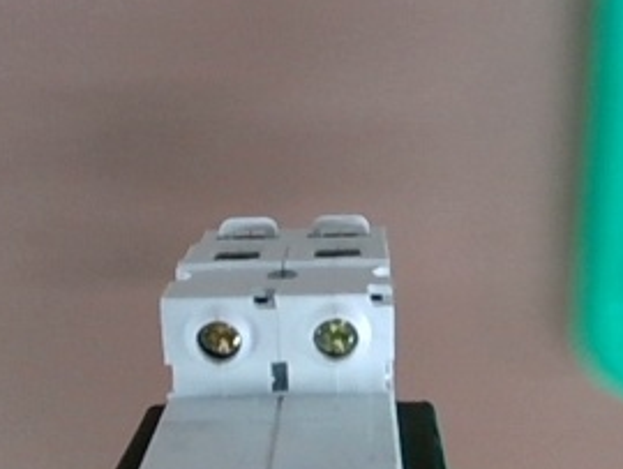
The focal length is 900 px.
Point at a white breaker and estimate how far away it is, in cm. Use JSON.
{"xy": [273, 449], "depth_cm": 12.5}
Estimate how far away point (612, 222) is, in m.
0.34
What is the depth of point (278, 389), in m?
0.14
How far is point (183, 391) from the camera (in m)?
0.14
